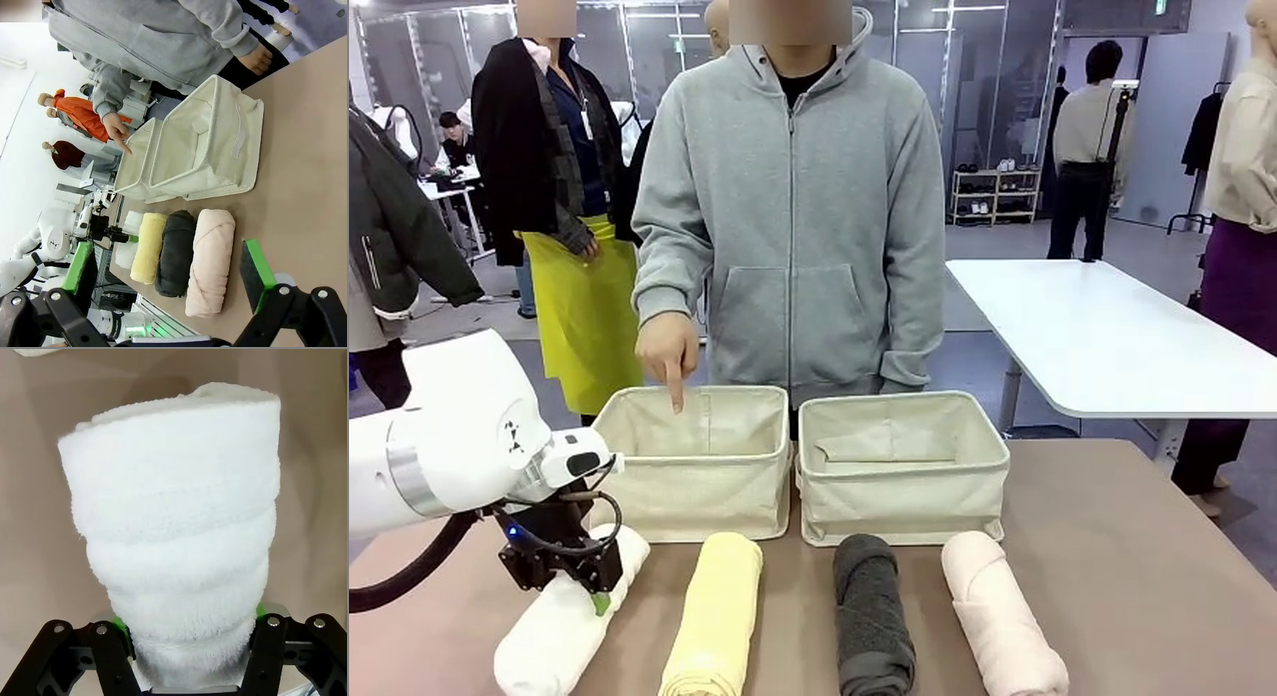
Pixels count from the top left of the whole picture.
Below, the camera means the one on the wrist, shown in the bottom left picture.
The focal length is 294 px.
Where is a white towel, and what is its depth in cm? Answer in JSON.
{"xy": [174, 535], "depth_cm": 8.1}
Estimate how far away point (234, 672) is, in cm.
10.5
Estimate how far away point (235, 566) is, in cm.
8.8
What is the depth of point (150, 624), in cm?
9.4
